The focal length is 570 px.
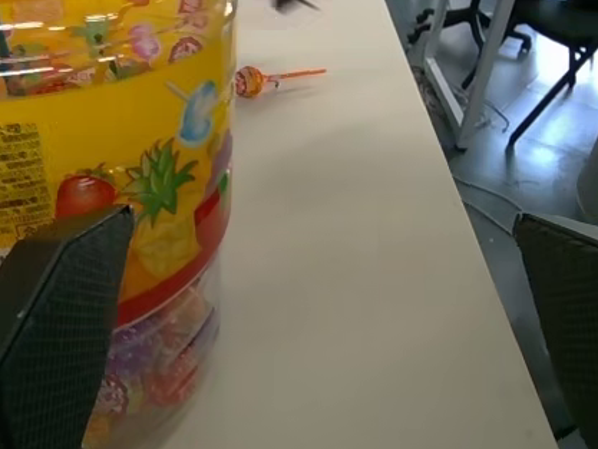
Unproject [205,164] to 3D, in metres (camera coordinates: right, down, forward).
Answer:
(-0.025, -0.016, 0.151)

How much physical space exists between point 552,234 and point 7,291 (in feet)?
0.254

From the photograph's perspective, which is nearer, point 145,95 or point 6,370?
point 6,370

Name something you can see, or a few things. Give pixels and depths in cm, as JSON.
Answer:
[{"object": "jar", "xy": [16, 134], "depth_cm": 10.9}]

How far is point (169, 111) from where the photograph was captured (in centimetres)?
13.1

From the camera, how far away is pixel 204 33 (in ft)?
0.439

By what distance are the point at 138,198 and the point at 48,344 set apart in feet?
0.240

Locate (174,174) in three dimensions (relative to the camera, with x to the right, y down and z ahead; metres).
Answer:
(-0.031, -0.013, 0.142)

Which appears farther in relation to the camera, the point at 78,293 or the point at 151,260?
the point at 151,260

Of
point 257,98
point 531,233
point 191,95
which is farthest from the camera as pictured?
point 257,98

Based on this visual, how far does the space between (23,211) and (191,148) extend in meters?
0.043

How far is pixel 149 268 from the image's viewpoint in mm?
153

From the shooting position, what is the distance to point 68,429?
0.072m

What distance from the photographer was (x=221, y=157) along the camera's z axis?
0.524 feet

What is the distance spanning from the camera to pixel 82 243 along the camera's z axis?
77 mm

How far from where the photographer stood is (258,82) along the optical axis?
19.02 inches

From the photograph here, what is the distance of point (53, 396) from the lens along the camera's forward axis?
0.068 metres

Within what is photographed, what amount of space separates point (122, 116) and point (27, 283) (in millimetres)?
63
